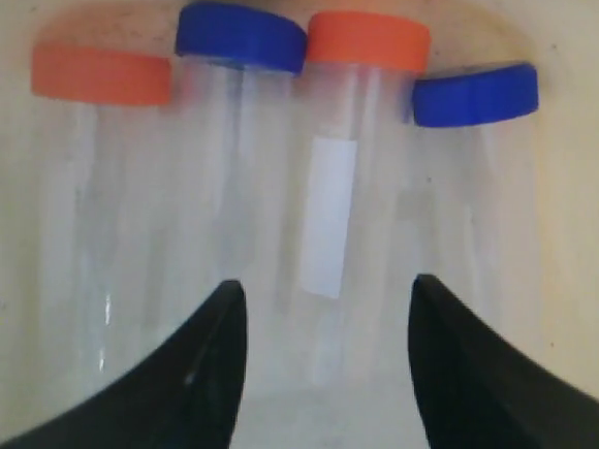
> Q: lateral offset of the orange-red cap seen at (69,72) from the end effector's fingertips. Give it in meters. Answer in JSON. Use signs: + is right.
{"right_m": -0.064}
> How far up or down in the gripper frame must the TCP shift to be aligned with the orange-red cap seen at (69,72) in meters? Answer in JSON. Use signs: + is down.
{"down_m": -0.052}
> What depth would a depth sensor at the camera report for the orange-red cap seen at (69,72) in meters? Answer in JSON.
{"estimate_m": 0.129}
